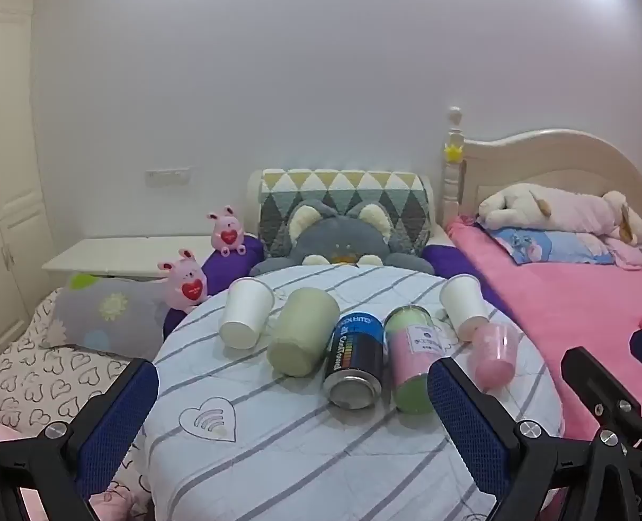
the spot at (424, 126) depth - 1235 mm
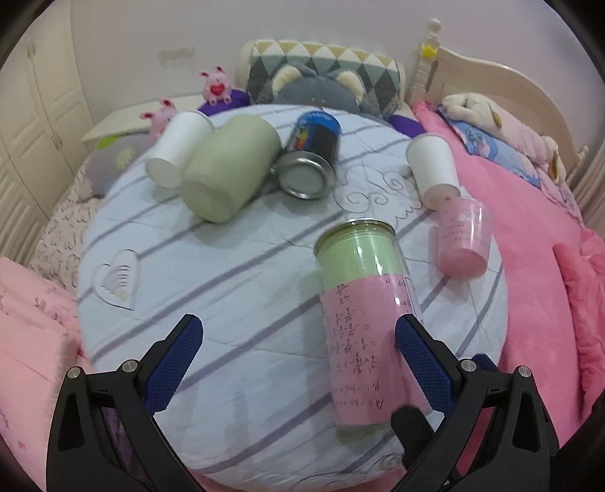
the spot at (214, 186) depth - 179 mm
